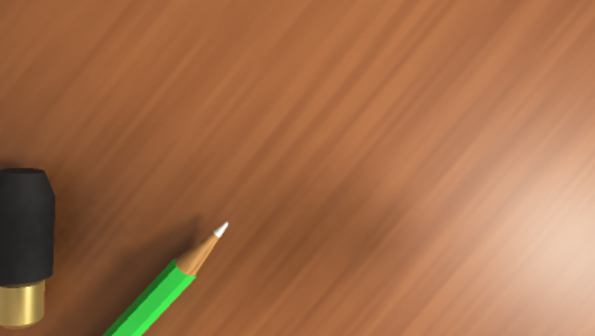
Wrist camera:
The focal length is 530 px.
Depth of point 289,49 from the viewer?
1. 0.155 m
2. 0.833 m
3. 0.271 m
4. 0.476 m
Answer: 1. 0.155 m
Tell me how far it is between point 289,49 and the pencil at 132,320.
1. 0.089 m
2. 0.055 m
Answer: 1. 0.089 m
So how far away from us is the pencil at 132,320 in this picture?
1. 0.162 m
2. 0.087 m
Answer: 1. 0.162 m
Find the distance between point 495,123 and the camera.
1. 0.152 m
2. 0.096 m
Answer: 1. 0.152 m
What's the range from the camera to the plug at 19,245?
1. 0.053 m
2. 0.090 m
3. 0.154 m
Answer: 3. 0.154 m
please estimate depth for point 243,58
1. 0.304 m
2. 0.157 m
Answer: 2. 0.157 m
